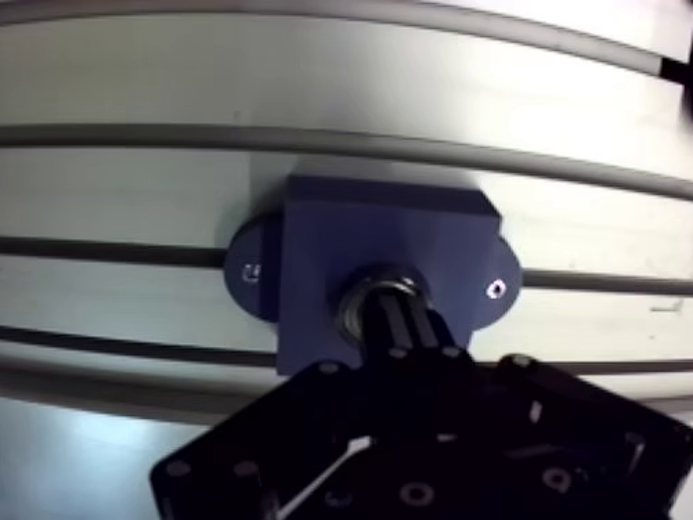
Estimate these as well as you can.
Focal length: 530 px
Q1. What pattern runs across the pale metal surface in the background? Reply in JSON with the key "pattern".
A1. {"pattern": "long, dark, roughly parallel grooves"}

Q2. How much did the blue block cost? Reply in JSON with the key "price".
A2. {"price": "can't tell from the photo"}

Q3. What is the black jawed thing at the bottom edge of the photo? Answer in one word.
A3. Gripper

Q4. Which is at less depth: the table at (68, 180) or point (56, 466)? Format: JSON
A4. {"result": "table at (68, 180)"}

